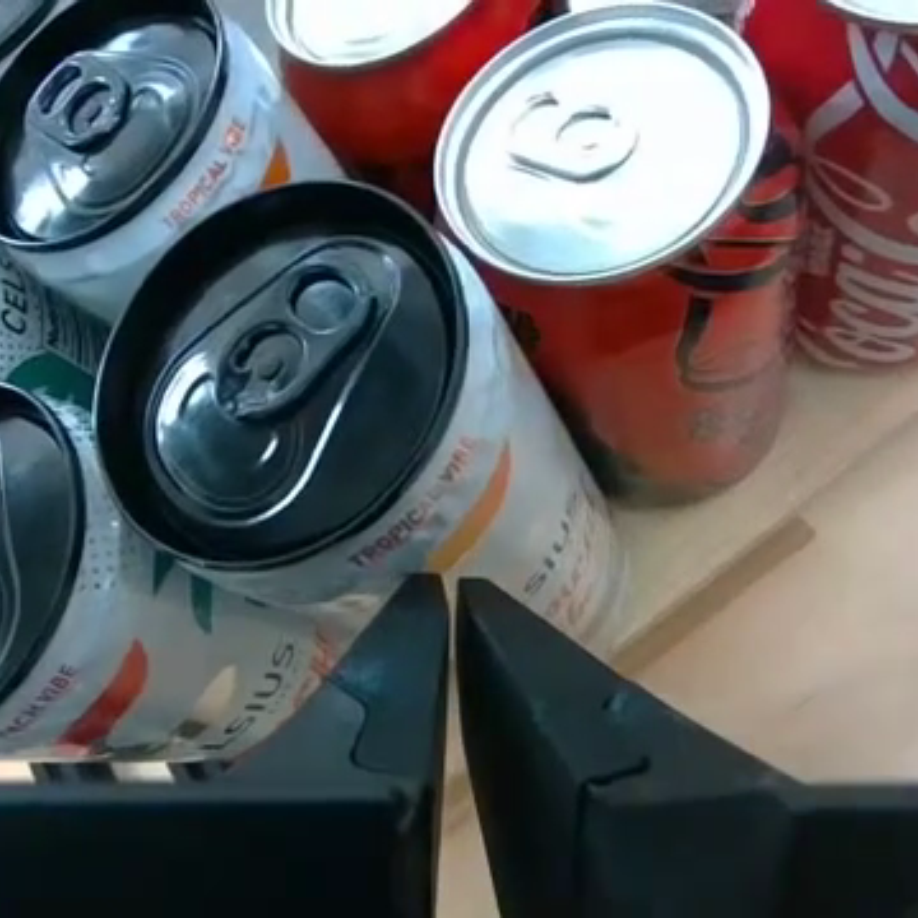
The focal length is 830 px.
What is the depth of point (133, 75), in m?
0.139
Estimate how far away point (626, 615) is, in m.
0.228
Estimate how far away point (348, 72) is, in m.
0.162
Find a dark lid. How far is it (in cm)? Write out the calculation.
Position in the image: (291, 335)
Opposite edges: (175, 550), (392, 198)
Size in the image = sqrt((392 - 175)^2 + (550 - 198)^2) = 414 px
Physical size: about 5.3 cm
Depth = focal length * physical size / size in the image = 830 * 5.3 / 414 = 10.6 cm
